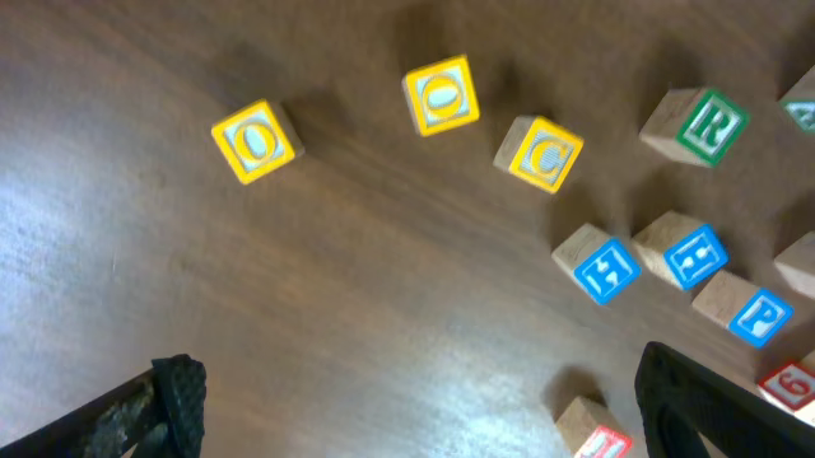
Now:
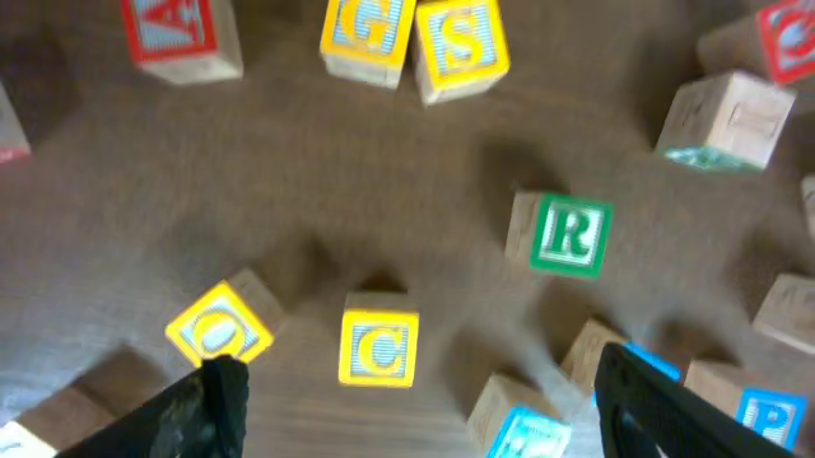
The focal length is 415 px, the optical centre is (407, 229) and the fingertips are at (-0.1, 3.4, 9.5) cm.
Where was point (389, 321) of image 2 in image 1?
[562, 138]
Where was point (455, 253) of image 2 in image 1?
[603, 121]
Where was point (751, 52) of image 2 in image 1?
out of view
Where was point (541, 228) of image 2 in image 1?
[696, 113]
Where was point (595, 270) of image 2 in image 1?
[714, 160]
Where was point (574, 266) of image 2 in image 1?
[703, 152]
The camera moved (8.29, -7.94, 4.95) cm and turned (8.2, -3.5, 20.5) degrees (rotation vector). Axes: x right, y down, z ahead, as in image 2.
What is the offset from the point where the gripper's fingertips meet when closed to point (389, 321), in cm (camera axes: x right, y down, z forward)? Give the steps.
In image 1: (562, 138)
Lens distortion: small
Without the rotation = (562, 138) rotated by (-8.2, 3.5, -20.5) degrees = (555, 144)
Shift in y = 144 - 321 = -177 px
Pixels from centre = 144 - 229 = -85 px
Depth = (focal length * move down - pixels from centre * move ahead) / shift = (415 * (-7.94) - (-85) * 4.95) / (-177) = (-3295.1 - (-420.75)) / (-177) = -2874.35 / (-177) = 16.2 cm
Right of the camera = (x - centre x) * depth / focal length = (389 - 407) * 16.2 / 415 = -0.7 cm
Down from the camera = (y - centre y) * depth / focal length = (321 - 229) * 16.2 / 415 = 3.6 cm
Offset = (right, down, depth) - fingertips = (-0.7, 3.6, 16.2) - (-0.1, 3.4, 9.5) = (-0.6, 0.2, 6.7) cm
Would closing now pinch that exact spot? no
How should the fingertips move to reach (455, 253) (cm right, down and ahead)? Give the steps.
In image 1: (603, 121)
Lens distortion: small
Without the rotation = (603, 121) rotated by (-8.2, 3.5, -20.5) degrees = (586, 114)
Shift in y = 114 - 253 = -139 px
Pixels from centre = 114 - 229 = -115 px
Depth = (focal length * move down - pixels from centre * move ahead) / shift = (415 * (-7.94) - (-115) * 4.95) / (-139) = (-3295.1 - (-569.25)) / (-139) = -2725.85 / (-139) = 19.6 cm
Right of the camera = (x - centre x) * depth / focal length = (455 - 407) * 19.6 / 415 = 2.3 cm
Down from the camera = (y - centre y) * depth / focal length = (253 - 229) * 19.6 / 415 = 1.1 cm
Offset = (right, down, depth) - fingertips = (2.3, 1.1, 19.6) - (-0.1, 3.4, 9.5) = (2.4, -2.3, 10.1) cm
Would closing now pinch that exact spot? no
